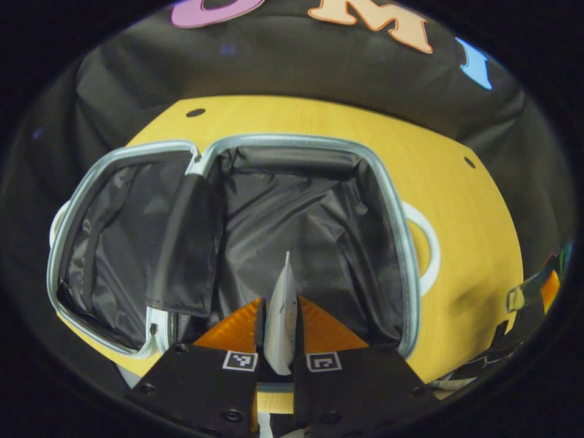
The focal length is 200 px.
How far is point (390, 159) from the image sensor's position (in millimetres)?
355

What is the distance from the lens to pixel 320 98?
46.8 centimetres

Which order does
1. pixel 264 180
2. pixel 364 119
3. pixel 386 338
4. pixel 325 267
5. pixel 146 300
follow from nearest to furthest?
pixel 146 300
pixel 386 338
pixel 325 267
pixel 264 180
pixel 364 119

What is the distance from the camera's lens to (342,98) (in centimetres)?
45.6

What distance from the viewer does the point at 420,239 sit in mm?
256

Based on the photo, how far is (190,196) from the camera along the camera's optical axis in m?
0.177

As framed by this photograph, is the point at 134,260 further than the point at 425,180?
No

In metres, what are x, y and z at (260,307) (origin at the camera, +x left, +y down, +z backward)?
(0.021, 0.068, -0.117)

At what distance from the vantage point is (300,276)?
0.692 ft

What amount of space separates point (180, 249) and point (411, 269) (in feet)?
0.710

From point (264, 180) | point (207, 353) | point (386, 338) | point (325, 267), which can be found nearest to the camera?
point (207, 353)

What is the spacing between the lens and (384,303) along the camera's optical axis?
17.0 centimetres

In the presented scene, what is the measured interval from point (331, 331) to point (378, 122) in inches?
22.06

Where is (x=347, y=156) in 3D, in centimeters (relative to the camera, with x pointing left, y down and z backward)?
(-7.8, -9.9, -25.1)

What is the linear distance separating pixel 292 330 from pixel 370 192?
21.1 cm

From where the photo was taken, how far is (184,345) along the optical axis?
0.058 metres

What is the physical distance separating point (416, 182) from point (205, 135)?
448 millimetres

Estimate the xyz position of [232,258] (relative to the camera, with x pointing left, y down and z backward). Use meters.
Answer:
(0.069, 0.051, -0.212)

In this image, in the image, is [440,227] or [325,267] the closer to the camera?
[325,267]

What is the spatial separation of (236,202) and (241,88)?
1.514 feet

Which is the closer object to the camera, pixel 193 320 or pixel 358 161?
pixel 193 320

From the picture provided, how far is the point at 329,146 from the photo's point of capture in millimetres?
244

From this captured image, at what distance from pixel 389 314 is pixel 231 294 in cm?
17.0
